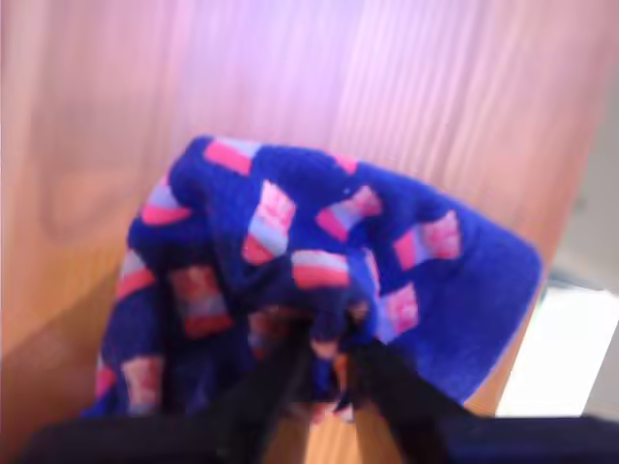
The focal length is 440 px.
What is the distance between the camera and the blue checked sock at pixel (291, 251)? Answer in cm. 10.6 cm.
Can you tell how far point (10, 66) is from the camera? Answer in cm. 12.6 cm.
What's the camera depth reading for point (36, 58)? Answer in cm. 12.7 cm.
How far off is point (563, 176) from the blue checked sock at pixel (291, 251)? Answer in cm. 10.4 cm.
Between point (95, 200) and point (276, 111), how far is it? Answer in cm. 6.2 cm.
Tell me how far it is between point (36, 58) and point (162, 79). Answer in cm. 3.6 cm.
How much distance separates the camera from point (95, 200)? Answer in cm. 13.5 cm.
